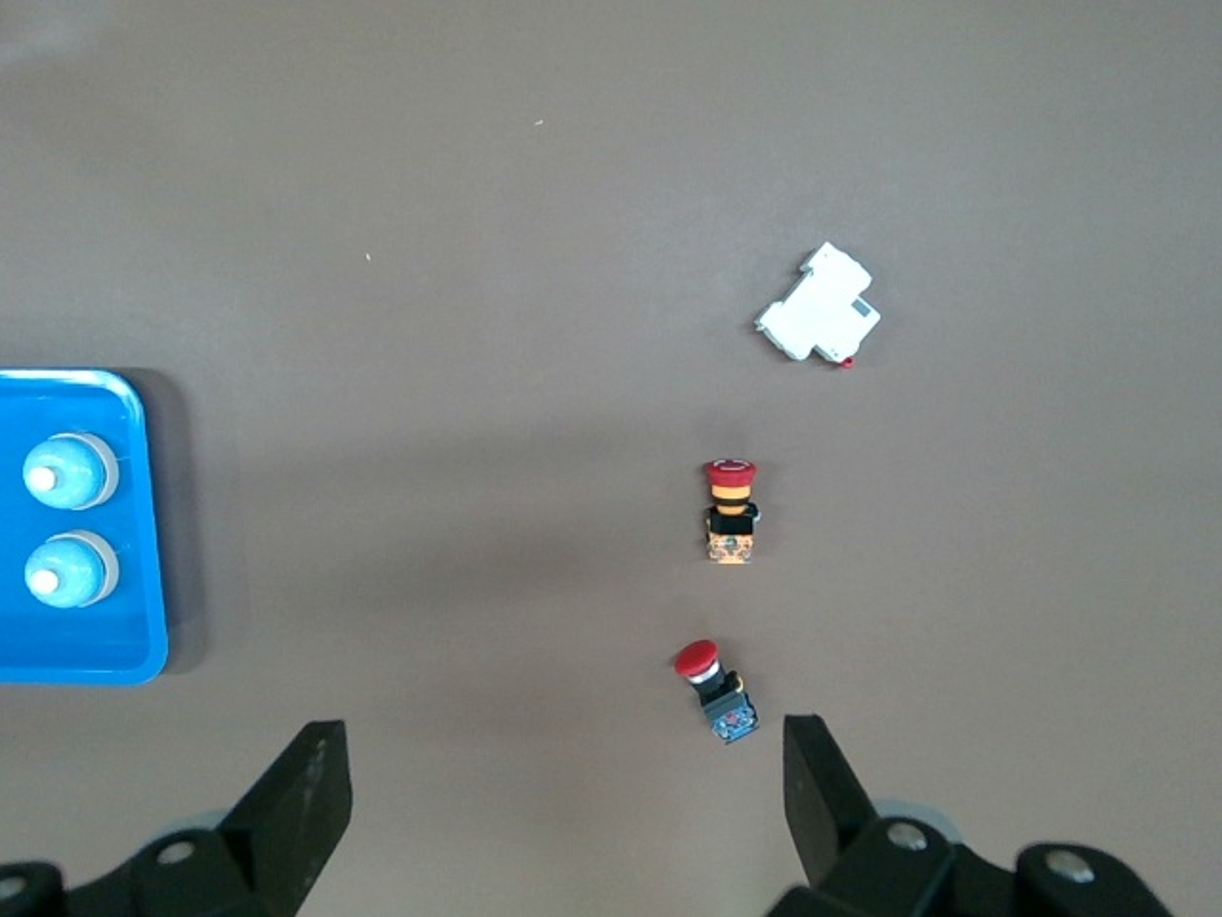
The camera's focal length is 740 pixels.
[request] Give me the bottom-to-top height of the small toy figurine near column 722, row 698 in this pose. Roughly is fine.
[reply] around 33 mm
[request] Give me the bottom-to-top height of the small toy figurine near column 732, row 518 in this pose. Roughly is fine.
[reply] around 30 mm
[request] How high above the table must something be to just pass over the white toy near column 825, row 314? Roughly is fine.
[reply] around 36 mm
